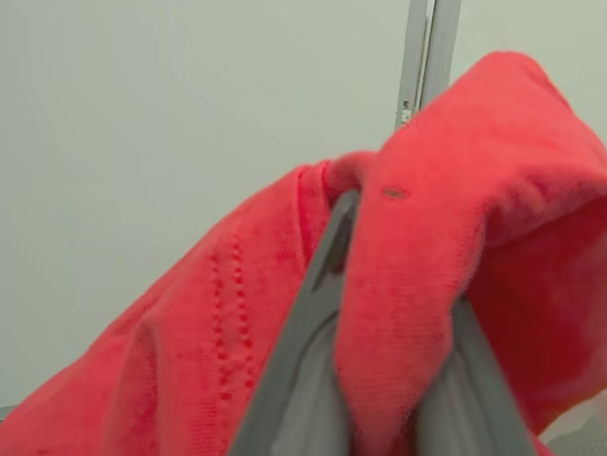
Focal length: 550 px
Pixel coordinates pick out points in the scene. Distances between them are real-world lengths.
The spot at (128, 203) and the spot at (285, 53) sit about 28.2 cm from each other.
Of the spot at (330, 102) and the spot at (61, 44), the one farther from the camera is the spot at (330, 102).
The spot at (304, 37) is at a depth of 71.5 cm.
